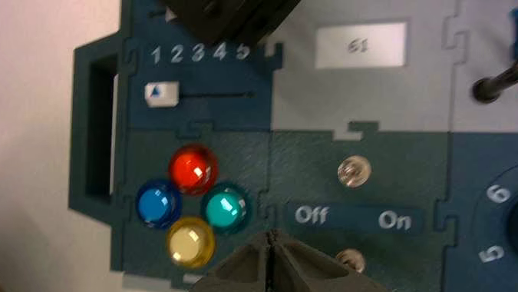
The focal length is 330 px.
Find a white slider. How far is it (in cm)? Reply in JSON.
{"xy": [160, 93], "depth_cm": 20.4}
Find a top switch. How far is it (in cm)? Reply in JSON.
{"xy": [354, 170], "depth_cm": 18.9}
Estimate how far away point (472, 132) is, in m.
0.174
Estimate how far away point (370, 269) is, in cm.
18.7
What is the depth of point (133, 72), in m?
0.224
